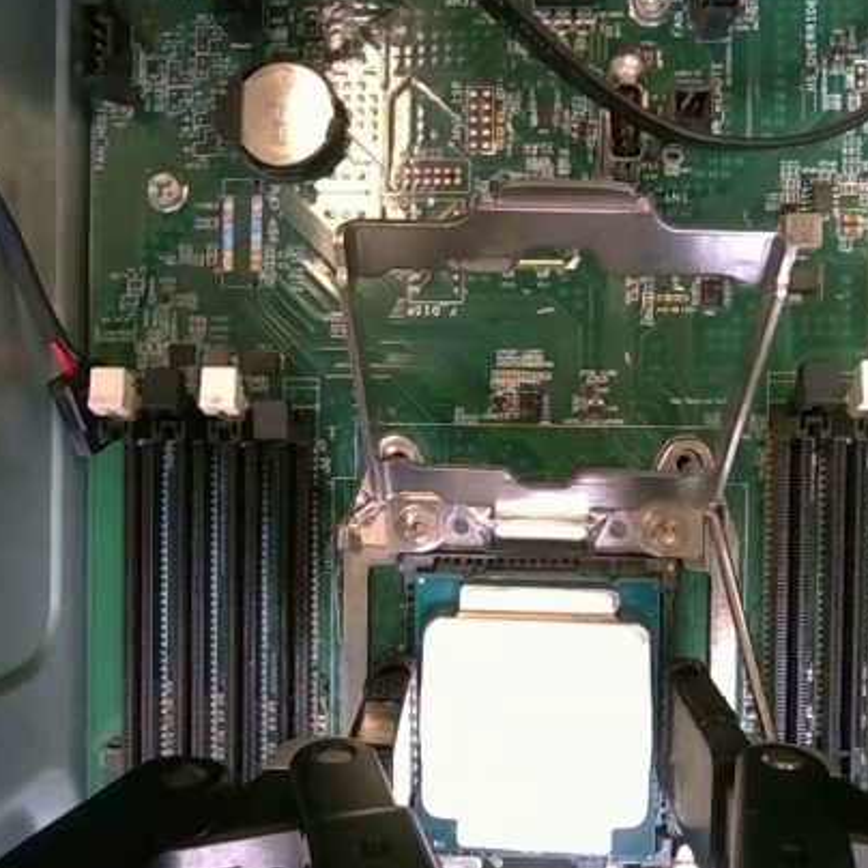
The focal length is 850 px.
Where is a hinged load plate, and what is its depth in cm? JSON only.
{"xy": [563, 235], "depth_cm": 11.3}
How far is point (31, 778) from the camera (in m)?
0.15
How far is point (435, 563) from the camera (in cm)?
16.0
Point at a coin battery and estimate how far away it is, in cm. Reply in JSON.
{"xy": [286, 114], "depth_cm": 16.1}
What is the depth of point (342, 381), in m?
0.17
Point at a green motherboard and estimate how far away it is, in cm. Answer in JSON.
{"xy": [490, 368], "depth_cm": 16.4}
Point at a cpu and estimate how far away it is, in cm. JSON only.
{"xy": [540, 742], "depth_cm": 15.6}
